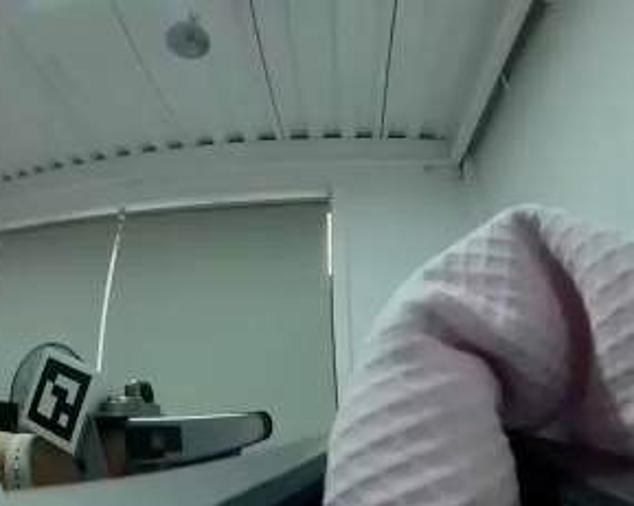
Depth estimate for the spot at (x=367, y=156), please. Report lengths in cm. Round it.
225 centimeters

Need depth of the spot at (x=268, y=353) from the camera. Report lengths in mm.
2099 millimeters

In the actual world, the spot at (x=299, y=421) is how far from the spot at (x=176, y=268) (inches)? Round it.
53 inches

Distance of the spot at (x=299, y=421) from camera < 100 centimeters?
no

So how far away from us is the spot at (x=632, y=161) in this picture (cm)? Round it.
70 centimeters

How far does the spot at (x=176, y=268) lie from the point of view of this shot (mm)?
2425 millimeters

